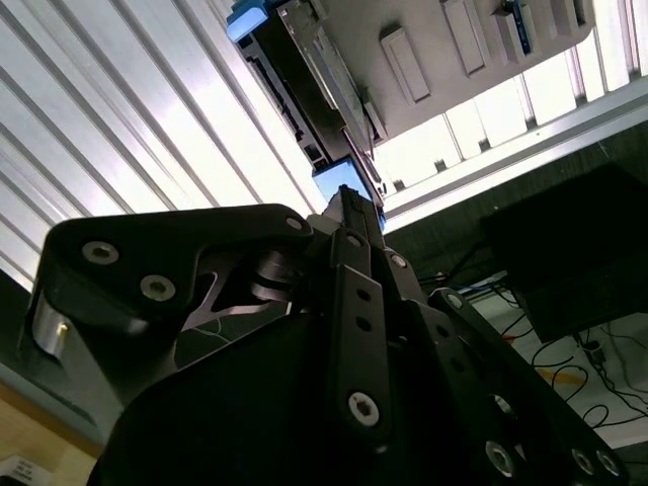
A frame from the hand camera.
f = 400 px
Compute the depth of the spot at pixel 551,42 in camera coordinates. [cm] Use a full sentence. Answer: The spot at pixel 551,42 sits 28.6 centimeters from the camera.
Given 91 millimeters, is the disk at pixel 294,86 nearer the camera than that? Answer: no
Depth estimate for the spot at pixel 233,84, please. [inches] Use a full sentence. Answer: The distance between the lens and the spot at pixel 233,84 is 12.6 inches.
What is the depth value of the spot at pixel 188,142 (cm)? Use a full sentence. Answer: The camera sees the spot at pixel 188,142 at a depth of 34.5 centimeters.
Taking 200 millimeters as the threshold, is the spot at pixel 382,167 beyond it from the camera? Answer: yes
